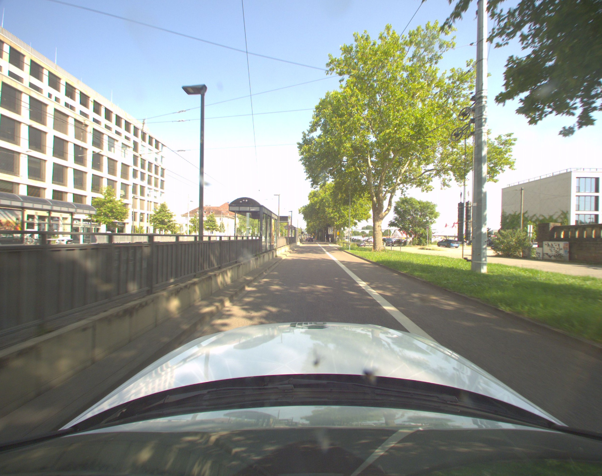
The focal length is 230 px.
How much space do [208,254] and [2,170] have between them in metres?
39.5

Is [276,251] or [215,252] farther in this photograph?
[276,251]

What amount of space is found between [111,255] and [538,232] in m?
28.9

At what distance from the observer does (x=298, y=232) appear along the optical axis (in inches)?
1743

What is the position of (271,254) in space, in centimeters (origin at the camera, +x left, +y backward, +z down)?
(213, -1411, 108)

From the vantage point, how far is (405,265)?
9.59 metres

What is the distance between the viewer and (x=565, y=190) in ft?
137

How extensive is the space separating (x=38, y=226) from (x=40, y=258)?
5665 mm

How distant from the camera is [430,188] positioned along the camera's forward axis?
84.9 feet

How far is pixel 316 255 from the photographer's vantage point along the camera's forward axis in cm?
1828

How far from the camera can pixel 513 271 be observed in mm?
8415

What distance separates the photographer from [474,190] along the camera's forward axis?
9.07 m

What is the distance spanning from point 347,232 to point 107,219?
120ft

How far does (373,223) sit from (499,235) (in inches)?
381

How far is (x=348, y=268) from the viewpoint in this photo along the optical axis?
10.6 m

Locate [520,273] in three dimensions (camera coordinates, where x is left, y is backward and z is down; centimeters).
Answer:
(-766, -800, 130)

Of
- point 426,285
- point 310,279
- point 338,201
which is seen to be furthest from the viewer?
point 338,201

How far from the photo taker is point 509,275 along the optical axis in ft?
25.7

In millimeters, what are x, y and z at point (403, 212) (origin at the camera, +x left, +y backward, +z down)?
(-18525, -42637, -4444)

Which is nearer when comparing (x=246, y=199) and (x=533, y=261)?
(x=246, y=199)

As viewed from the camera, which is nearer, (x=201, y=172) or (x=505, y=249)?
(x=201, y=172)

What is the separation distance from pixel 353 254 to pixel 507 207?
2266 inches

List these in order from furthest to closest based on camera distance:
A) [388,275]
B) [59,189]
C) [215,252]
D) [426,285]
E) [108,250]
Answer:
[59,189]
[108,250]
[388,275]
[426,285]
[215,252]
